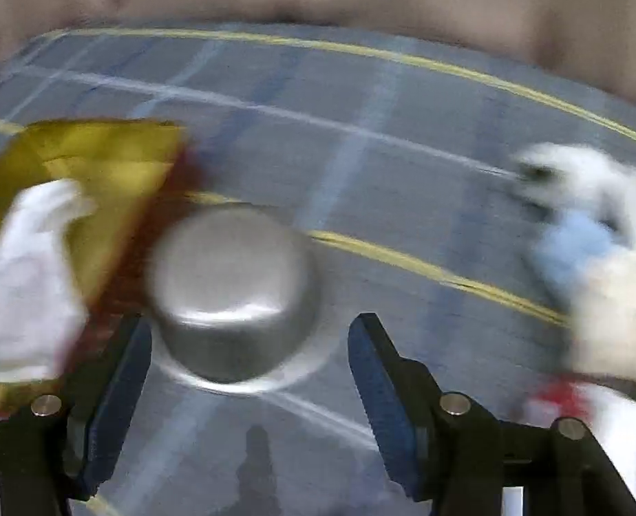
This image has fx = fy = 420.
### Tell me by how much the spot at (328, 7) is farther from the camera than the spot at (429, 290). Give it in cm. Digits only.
13.3

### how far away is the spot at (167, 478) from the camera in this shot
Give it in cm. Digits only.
19.8

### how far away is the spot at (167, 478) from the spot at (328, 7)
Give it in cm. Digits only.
44.3

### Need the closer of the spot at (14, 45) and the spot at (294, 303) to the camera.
spot at (294, 303)

